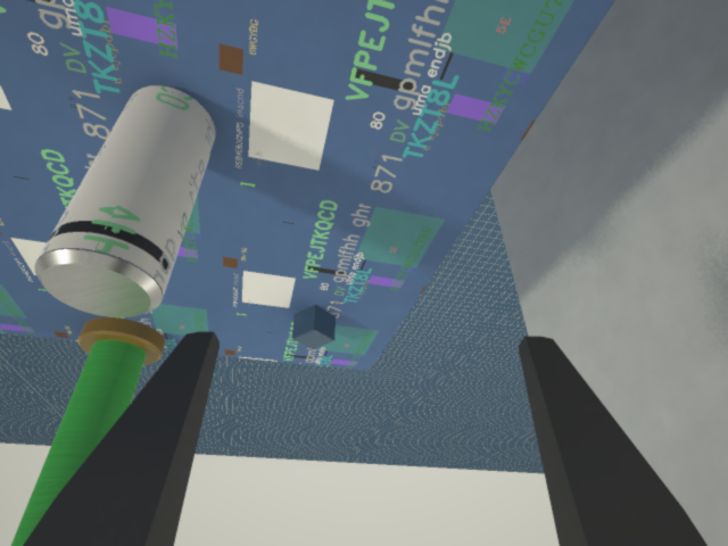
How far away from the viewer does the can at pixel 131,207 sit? About 7.7 inches.
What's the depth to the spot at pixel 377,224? The camera is 14.0 inches from the spot at pixel 377,224.
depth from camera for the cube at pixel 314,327 Estimated at 17.2 inches.
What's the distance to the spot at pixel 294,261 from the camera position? Approximately 15.5 inches.
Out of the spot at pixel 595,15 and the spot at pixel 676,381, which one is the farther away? The spot at pixel 676,381 is farther.
